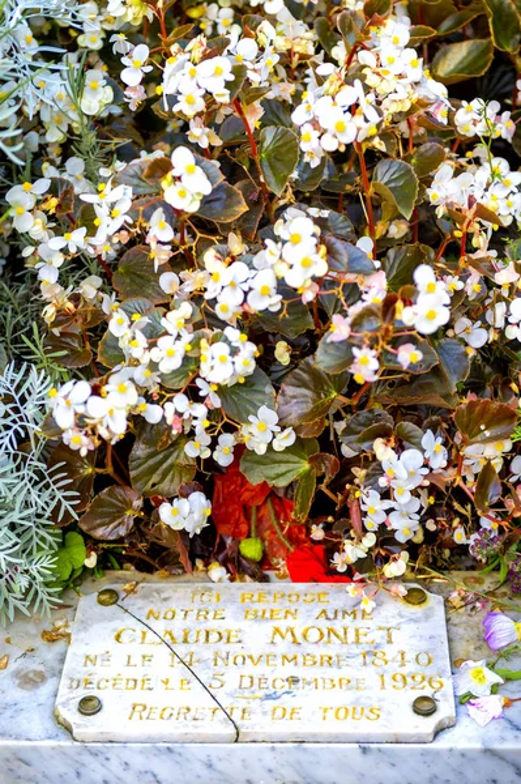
how far away is the green leaf at column 278, row 464 from the camera in this shot
I need it in metres. Digits only.
1.73
Of the two, the point at column 502, row 4 and the small white blossom cluster at column 359, row 106, which one is farther back?
point at column 502, row 4
The plant stem at column 255, row 157 to the reddish leaf at column 111, row 512, how far, in metres? Digits only.
0.39
Estimate the distance between the camera and the reddish leaf at column 111, row 512. I need it in metres. Digits only.
1.76
